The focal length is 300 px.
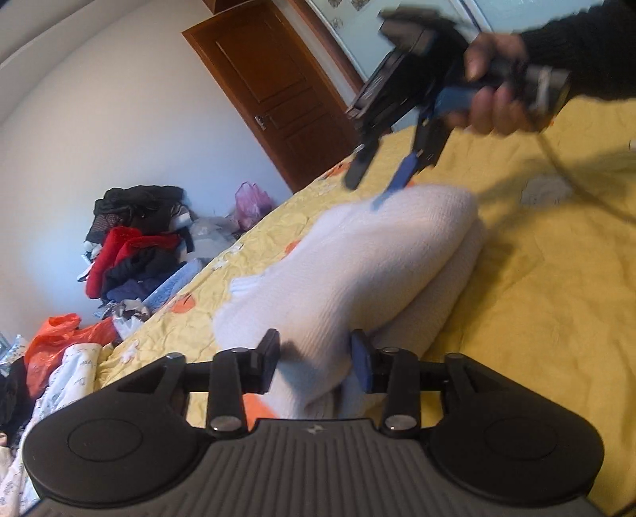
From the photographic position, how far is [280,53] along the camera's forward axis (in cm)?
219.9

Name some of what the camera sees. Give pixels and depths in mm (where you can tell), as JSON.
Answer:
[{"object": "yellow flower-print bedcover", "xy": [537, 318], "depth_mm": 152}, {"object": "orange bag", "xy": [60, 334]}, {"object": "wooden door", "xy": [278, 88], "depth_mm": 2274}, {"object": "white ribbed knit sweater", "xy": [378, 255], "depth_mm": 176}]

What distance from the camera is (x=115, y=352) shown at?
2.092ft

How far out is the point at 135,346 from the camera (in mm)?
512

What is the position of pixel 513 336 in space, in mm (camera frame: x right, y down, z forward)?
(128, 46, 155)

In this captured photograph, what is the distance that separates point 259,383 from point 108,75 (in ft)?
9.486

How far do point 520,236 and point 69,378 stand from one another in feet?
2.663

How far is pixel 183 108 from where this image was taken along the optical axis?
204.7cm

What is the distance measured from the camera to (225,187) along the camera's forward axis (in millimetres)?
2333

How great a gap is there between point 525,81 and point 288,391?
0.897 ft

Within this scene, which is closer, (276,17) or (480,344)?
(480,344)

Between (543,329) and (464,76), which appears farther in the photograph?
(464,76)

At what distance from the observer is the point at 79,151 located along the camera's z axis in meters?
1.762

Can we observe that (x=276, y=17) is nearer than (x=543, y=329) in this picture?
No

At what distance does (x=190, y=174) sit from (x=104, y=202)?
765 millimetres

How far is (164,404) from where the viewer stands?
6.3 centimetres

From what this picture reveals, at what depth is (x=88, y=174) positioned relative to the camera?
184.2 centimetres

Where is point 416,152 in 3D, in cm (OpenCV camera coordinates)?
(10.4, -11.3, 27.1)
